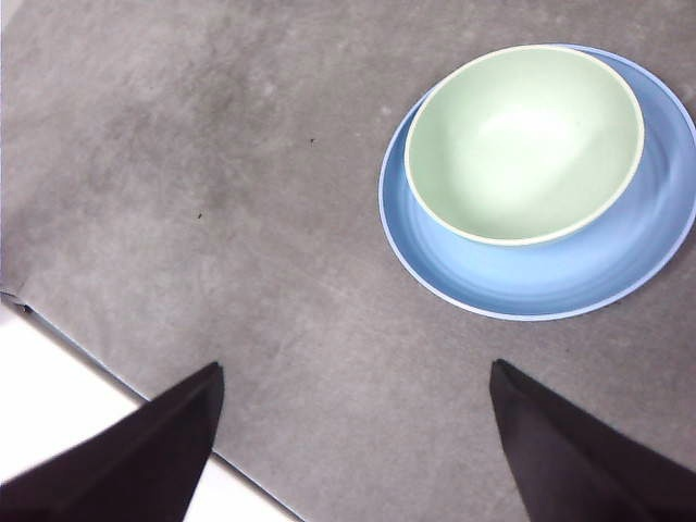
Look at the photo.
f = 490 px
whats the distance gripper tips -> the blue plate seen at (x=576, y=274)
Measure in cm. 24.0 cm.
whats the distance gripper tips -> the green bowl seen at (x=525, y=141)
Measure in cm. 29.4 cm.
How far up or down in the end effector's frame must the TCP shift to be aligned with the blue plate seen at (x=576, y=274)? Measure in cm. Down: 5.1 cm.
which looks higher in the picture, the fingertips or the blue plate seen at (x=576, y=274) The blue plate seen at (x=576, y=274).
